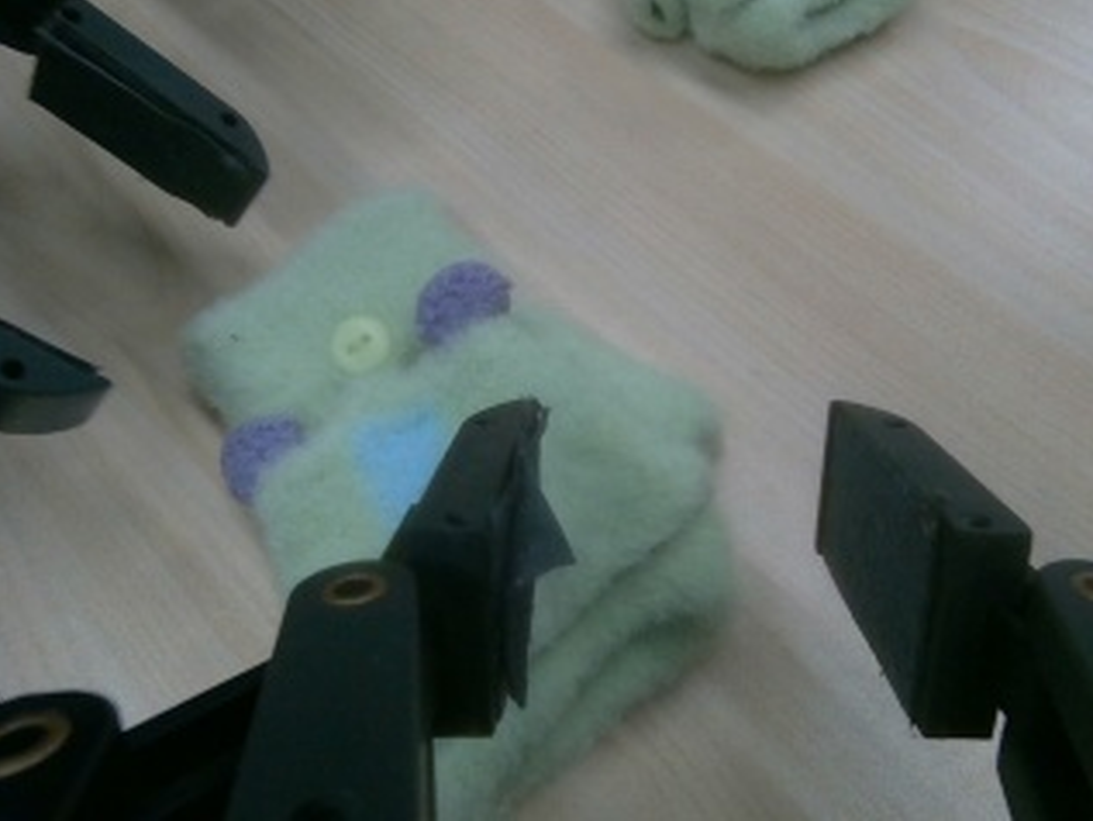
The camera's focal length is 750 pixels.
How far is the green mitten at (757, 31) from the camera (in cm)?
18.9
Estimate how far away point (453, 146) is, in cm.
18.4
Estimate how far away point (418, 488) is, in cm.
12.0
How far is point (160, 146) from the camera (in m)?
0.141
